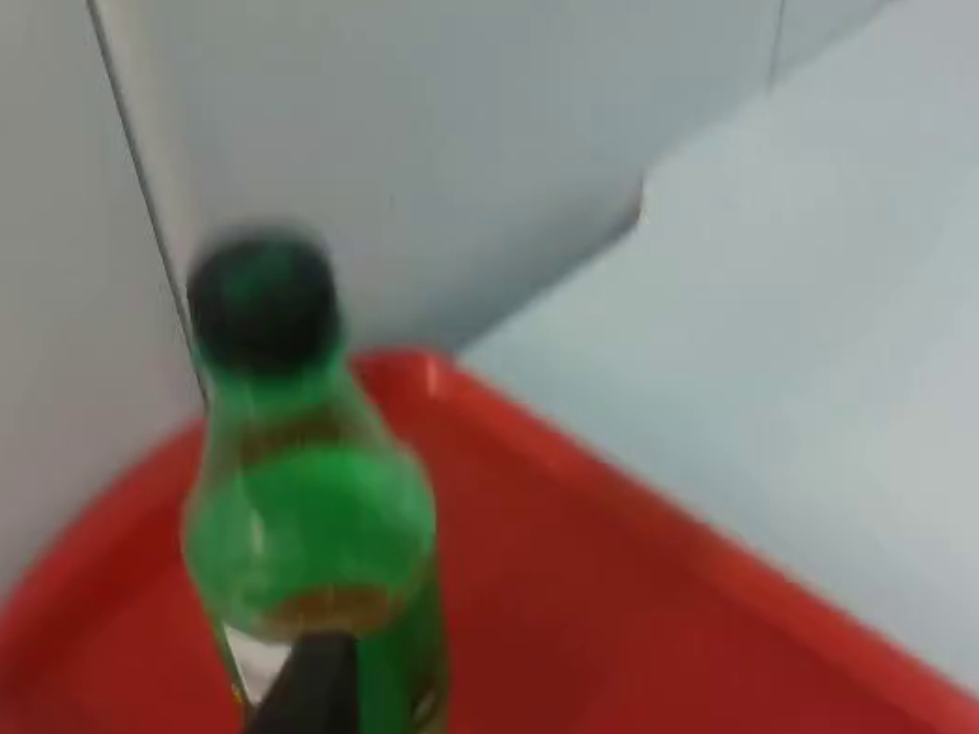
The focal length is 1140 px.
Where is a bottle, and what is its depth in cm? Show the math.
Location: (314, 544)
Opposite edges: (184, 540), (434, 518)
Apparent size = √((434 - 184)² + (540 - 518)²) = 251 px
Actual size ≈ 6.2 cm
Depth = focal length × actual size / apparent size = 1140 × 6.2 / 251 = 28.2 cm
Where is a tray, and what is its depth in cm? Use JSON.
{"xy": [662, 634], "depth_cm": 43.8}
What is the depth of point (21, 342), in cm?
39.0
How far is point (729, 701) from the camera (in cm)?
41.7
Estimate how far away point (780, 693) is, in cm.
41.8
